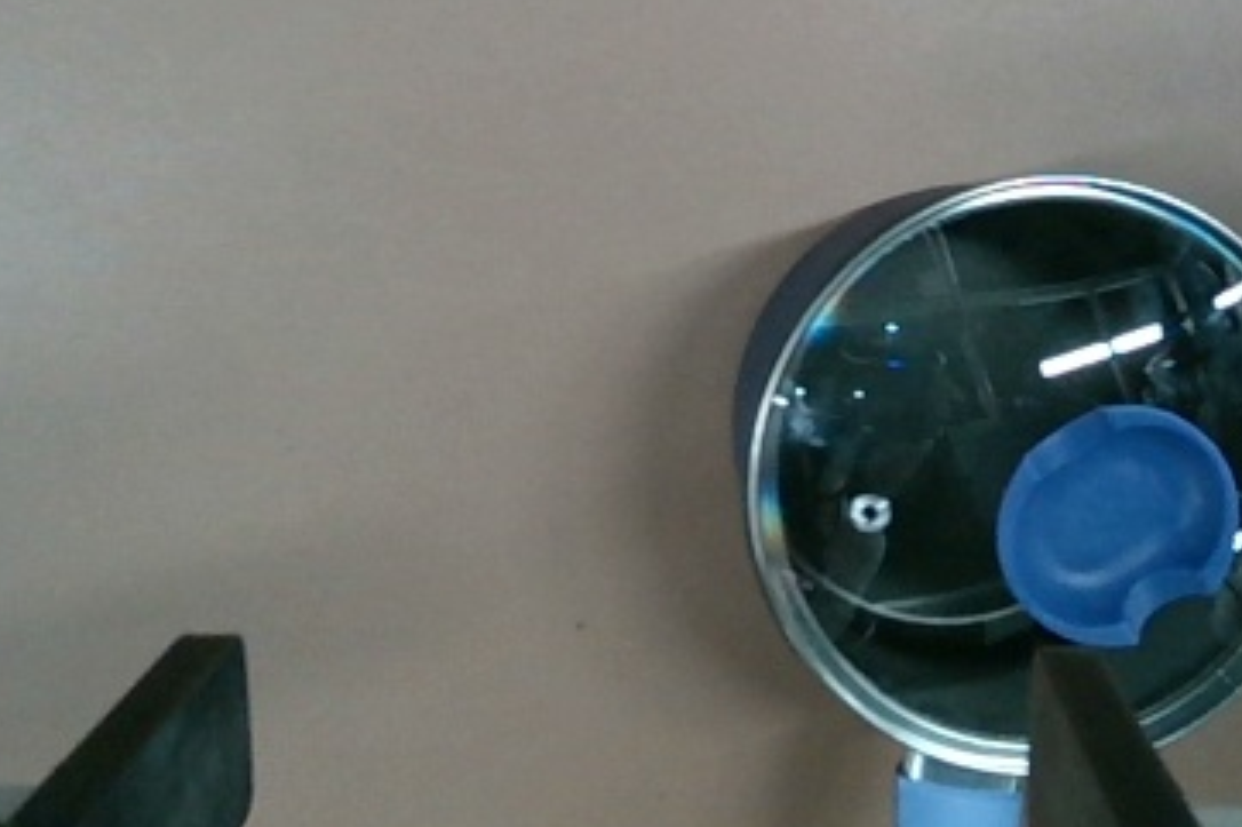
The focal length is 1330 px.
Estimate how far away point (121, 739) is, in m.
0.126
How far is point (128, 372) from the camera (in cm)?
43.3
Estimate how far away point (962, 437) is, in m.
0.380
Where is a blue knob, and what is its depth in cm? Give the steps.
Location: (1120, 513)
Opposite edges: (1012, 591), (1222, 454)
Size in pixels = √((1222 − 1012)² + (591 − 454)²) = 251 px
Physical size ≈ 6.3 cm
Depth = focal length × physical size / size in pixels = 1330 × 6.3 / 251 = 33.4 cm
